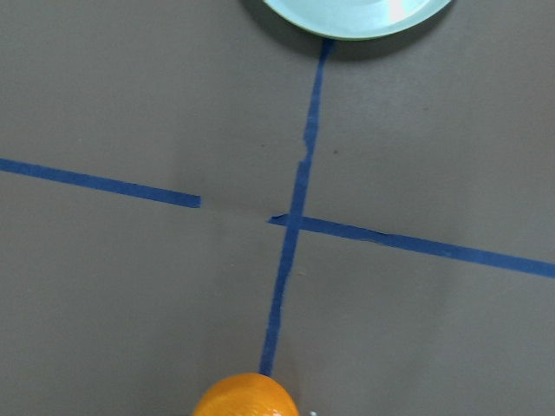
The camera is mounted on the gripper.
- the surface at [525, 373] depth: 281 mm.
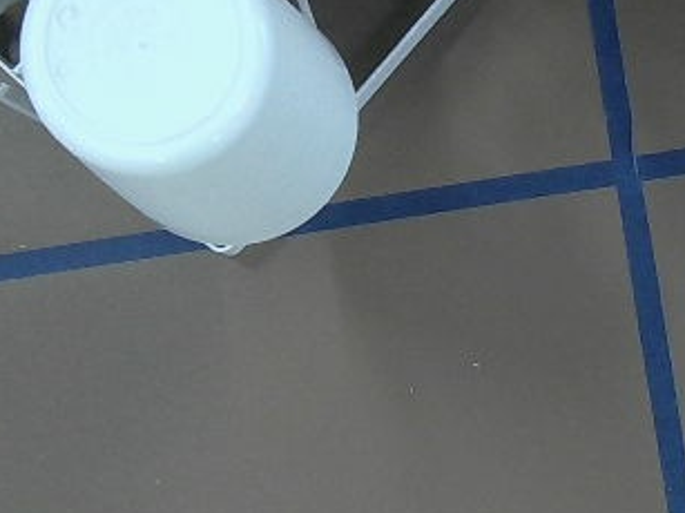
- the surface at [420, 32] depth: 396 mm.
